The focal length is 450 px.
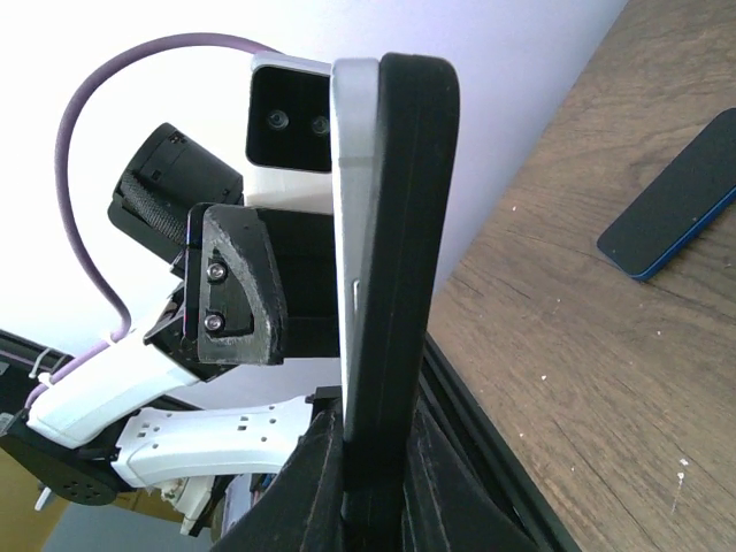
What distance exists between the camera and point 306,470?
0.07 meters

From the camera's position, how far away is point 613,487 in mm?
304

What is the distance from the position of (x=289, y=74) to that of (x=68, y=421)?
372mm

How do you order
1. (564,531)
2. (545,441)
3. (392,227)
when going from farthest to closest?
1. (545,441)
2. (564,531)
3. (392,227)

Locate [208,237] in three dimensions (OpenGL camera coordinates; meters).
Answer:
(-0.064, 0.016, -0.182)

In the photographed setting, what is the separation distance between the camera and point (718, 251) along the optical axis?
31.7 centimetres

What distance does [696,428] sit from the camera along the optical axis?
0.28 m

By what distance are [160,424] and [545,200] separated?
1.598 ft

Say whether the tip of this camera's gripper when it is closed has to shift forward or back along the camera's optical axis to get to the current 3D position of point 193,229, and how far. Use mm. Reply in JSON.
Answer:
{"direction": "forward", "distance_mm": 103}

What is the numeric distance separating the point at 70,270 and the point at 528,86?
71.1 cm

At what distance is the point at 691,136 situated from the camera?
1.268 ft

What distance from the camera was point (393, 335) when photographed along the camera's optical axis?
7.3 centimetres

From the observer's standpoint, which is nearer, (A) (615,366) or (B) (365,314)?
(B) (365,314)

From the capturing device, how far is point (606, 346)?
0.36 m

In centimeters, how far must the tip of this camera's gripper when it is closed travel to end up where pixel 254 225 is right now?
10.7

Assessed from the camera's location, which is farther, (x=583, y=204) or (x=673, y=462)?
(x=583, y=204)

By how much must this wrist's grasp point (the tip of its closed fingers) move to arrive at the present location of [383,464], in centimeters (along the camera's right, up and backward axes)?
(0.2, 0.1, 1.6)

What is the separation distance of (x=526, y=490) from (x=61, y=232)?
635 millimetres

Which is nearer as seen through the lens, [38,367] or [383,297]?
[383,297]

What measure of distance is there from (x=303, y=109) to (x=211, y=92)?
445mm

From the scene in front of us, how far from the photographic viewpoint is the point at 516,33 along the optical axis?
0.64m

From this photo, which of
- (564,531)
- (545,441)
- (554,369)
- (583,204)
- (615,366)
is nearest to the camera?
(564,531)

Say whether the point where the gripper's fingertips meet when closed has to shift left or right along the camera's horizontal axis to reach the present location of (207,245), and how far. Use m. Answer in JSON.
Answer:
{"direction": "left", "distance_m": 0.066}

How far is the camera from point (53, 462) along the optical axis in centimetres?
40.4

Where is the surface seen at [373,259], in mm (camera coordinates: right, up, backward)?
(1, 3, -69)

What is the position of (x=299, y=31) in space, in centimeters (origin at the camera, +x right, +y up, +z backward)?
(-8.9, 32.8, -59.8)

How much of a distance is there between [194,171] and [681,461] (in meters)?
0.34
